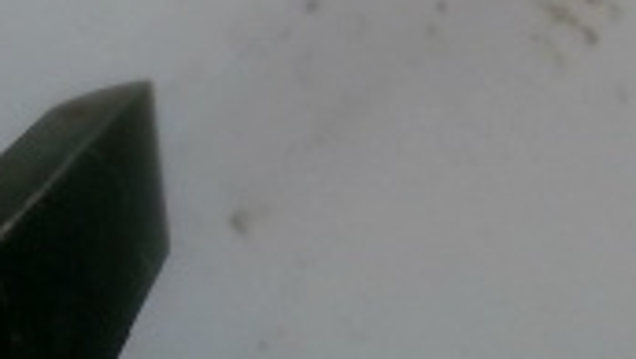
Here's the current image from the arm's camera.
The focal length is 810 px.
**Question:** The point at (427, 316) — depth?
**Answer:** about 27.1 centimetres

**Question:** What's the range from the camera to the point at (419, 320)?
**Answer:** about 27.1 centimetres

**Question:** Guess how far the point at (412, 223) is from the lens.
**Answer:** about 26.6 centimetres

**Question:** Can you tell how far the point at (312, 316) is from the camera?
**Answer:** about 27.6 centimetres

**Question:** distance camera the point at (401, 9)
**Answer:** about 25.3 centimetres

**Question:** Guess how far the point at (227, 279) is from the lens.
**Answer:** about 27.8 centimetres

